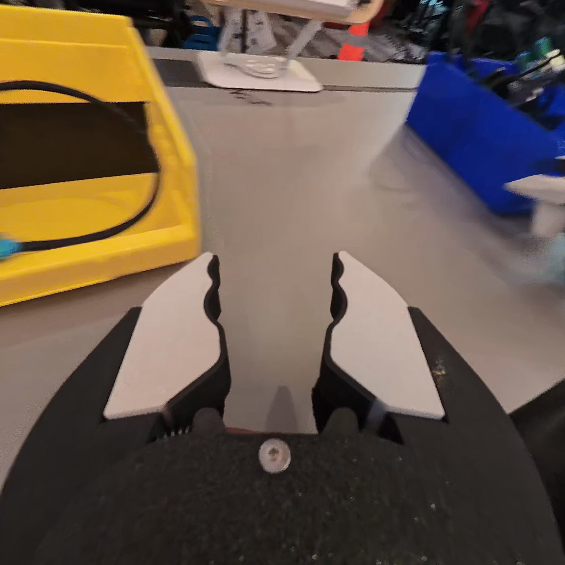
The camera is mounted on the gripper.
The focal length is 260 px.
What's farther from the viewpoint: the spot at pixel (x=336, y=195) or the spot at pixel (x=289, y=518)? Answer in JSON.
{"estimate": "spot at pixel (x=336, y=195)"}
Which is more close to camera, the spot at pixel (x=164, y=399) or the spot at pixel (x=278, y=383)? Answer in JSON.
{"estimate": "spot at pixel (x=164, y=399)"}
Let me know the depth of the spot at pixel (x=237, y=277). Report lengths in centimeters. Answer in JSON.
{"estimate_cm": 23.9}
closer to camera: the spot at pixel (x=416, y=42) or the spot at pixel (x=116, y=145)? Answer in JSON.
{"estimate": "spot at pixel (x=116, y=145)"}
